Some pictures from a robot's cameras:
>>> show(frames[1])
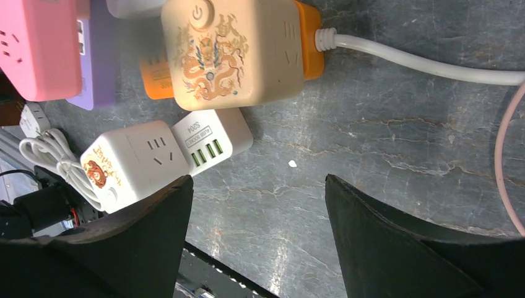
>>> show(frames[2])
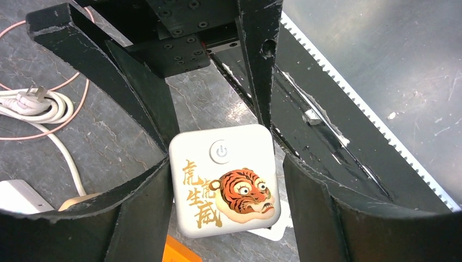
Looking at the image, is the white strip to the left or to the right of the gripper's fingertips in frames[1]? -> Left.
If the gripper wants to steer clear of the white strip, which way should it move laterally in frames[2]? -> Left.
